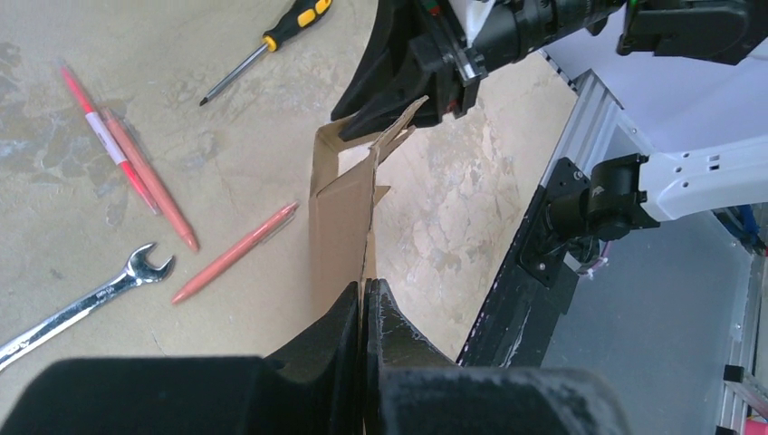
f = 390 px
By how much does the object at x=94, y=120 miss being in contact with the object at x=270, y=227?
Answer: 63 mm.
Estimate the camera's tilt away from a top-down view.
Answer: 28°.
